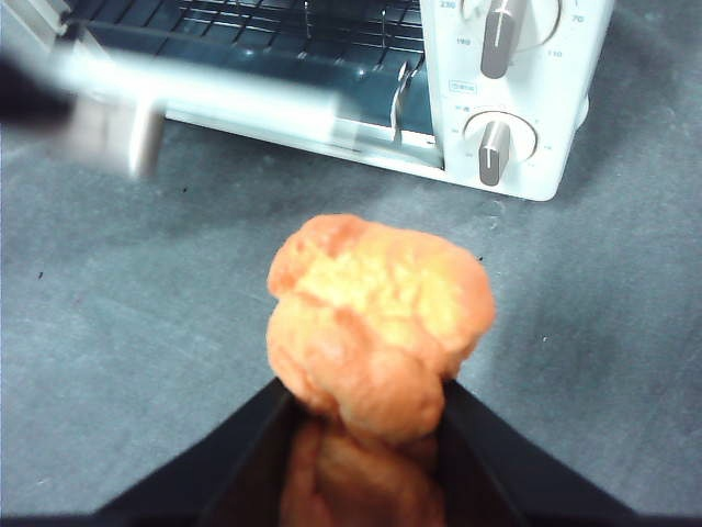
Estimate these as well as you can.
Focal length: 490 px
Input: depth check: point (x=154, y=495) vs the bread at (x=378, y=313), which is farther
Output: the bread at (x=378, y=313)
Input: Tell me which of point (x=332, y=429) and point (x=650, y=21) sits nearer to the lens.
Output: point (x=332, y=429)
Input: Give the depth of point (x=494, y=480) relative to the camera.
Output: about 0.074 metres
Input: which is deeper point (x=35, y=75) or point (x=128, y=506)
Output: point (x=35, y=75)
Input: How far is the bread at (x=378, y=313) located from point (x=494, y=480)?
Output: about 0.037 metres
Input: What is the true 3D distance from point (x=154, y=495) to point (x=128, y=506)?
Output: about 0.004 metres
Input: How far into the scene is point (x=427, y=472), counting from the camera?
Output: about 0.101 metres
